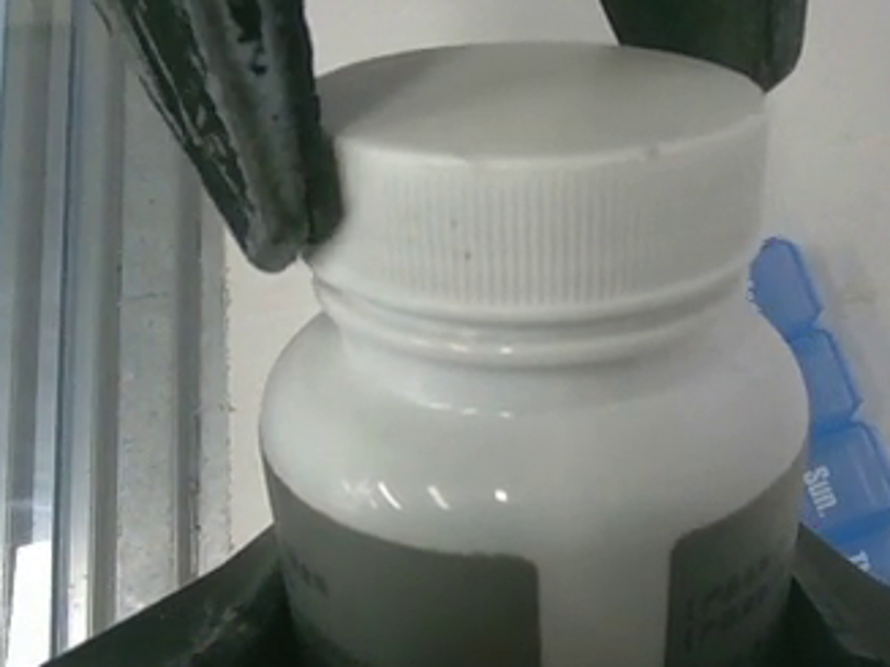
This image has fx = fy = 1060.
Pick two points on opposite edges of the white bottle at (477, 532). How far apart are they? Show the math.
Actual size ≈ 4.4 cm
Edge pixels: (278, 532), (793, 532)
Size in pixels = 793 - 278 = 515 px
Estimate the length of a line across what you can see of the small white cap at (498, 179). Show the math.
Actual size ≈ 3.2 cm
Edge pixels: (340, 172), (761, 193)
Size in pixels = sqrt((761 - 340)^2 + (193 - 172)^2) = 422 px
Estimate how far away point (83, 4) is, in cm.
39.8
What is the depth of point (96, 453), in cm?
35.2
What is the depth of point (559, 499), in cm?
7.8
